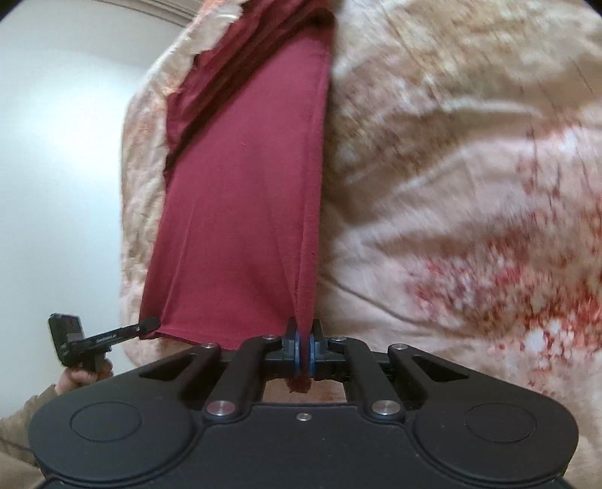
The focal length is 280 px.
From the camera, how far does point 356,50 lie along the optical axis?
0.21 meters

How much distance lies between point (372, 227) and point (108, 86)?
6.923 ft

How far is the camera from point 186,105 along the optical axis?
0.42 meters

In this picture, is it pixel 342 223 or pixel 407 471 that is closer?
pixel 407 471

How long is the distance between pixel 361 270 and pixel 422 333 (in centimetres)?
7.2

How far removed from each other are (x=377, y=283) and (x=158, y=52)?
99.54 inches

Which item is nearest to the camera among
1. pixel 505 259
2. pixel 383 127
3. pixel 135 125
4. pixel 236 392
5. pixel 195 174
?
pixel 236 392

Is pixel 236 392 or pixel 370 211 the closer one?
pixel 236 392

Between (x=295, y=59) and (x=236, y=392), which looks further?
(x=295, y=59)

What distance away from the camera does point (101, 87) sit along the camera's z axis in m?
1.21

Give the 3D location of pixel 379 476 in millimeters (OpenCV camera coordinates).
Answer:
(13, 39, 37)

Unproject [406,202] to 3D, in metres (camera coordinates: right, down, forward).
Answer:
(0.074, -0.043, 0.197)

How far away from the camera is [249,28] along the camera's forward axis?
0.30 m

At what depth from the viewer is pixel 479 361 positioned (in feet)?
0.50

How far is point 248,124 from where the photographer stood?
11.32 inches

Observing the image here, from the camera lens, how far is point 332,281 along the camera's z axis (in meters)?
0.24

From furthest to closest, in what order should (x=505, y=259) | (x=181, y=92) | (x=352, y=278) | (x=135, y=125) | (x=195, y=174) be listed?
(x=135, y=125) → (x=181, y=92) → (x=195, y=174) → (x=352, y=278) → (x=505, y=259)

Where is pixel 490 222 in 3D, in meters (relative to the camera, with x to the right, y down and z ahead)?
(0.118, -0.024, 0.150)

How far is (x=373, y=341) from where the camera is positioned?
21.9 centimetres

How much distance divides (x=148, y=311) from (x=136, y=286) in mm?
190

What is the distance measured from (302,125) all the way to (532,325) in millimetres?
233

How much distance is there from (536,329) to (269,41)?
1.266 ft

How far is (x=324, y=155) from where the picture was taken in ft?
0.78
